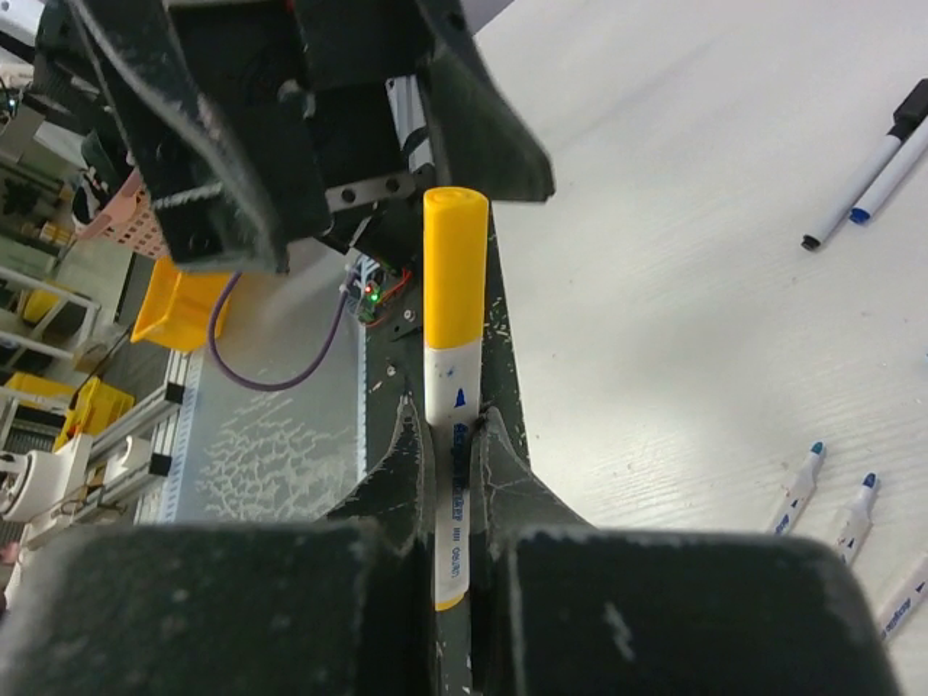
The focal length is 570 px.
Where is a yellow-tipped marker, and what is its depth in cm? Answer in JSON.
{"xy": [456, 210], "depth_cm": 9.8}
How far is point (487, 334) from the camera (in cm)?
47.8
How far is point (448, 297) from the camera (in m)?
0.11
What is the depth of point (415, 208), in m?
0.56
